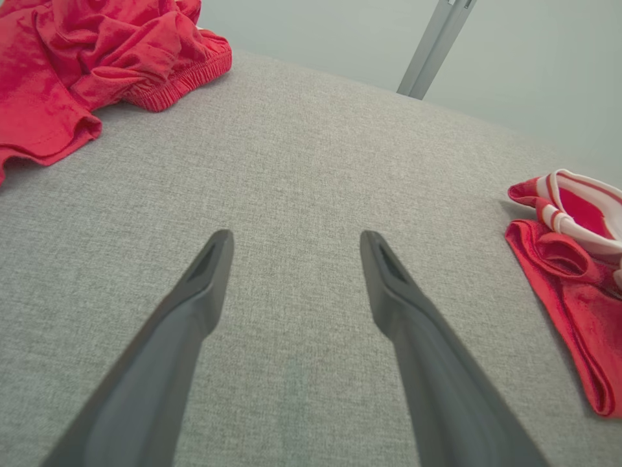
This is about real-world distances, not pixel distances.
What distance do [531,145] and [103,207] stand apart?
44.6cm

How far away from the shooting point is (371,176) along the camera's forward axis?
0.24 m

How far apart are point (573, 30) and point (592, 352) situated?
772 mm

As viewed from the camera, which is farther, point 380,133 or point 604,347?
point 380,133

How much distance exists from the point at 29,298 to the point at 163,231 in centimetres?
6.3

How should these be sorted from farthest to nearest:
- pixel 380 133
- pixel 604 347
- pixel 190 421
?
pixel 380 133 > pixel 604 347 > pixel 190 421

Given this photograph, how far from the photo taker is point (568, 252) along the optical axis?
0.21 metres

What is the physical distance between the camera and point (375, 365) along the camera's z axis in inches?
6.06

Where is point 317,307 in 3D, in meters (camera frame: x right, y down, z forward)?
(0.003, 0.037, 0.162)

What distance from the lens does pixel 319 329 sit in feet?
0.51

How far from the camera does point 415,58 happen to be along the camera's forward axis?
26.57 inches

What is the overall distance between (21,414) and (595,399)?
10.34 inches

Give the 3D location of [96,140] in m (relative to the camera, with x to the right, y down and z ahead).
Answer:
(-0.134, -0.058, 0.185)

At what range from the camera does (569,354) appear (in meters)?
0.19

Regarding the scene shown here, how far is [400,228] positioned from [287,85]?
0.19 metres

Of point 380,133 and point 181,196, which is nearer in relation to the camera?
point 181,196

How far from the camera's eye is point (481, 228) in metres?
0.24

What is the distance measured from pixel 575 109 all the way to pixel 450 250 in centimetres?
87.3

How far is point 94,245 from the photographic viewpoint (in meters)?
0.14

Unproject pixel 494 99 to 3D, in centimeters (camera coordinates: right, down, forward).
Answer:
(43.5, -31.8, 76.7)

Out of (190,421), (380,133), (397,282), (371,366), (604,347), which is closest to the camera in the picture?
(397,282)

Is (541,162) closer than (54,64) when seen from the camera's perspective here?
No

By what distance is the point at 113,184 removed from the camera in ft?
0.55
